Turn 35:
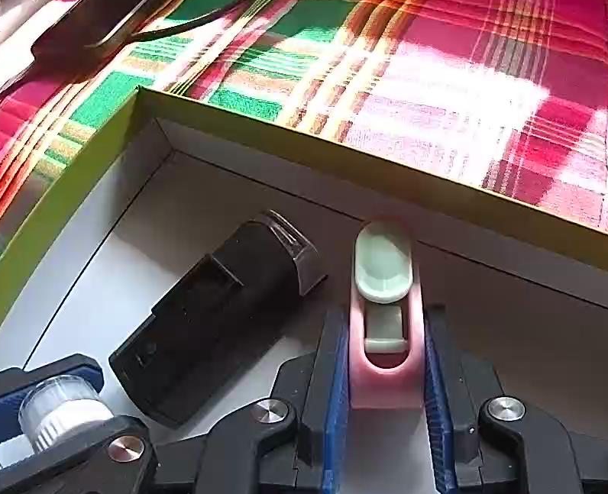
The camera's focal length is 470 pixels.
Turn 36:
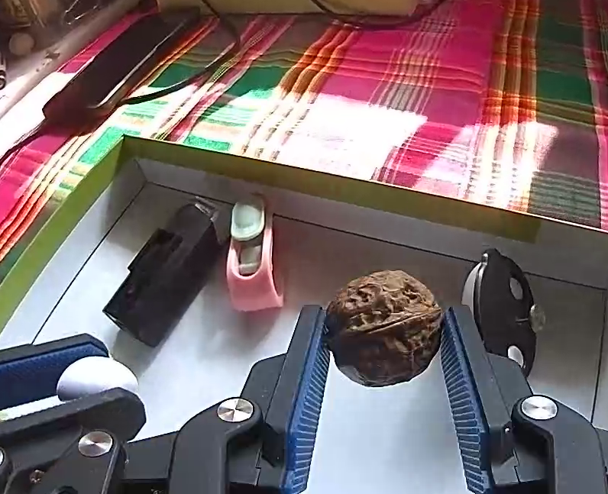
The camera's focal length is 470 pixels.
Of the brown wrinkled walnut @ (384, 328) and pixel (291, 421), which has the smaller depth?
Pixel (291, 421).

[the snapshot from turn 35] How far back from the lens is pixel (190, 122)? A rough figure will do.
Around 0.16m.

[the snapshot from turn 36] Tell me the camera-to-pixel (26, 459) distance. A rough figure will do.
Around 0.09m.

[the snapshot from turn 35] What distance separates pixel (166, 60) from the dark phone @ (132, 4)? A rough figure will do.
Around 0.06m.

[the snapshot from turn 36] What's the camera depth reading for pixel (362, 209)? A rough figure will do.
Around 0.19m.

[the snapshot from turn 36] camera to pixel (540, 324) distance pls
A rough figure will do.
Around 0.16m.

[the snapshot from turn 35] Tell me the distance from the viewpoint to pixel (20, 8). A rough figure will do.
Around 0.32m.

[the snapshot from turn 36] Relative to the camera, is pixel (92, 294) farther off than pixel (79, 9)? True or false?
False.

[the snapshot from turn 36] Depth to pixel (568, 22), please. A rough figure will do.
Around 0.29m.

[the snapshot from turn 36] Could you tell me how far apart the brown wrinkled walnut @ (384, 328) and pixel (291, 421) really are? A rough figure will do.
Around 0.04m.

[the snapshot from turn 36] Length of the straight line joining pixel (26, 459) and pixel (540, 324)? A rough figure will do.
Around 0.17m.

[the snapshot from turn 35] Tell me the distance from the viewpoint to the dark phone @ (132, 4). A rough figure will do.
Around 0.24m.

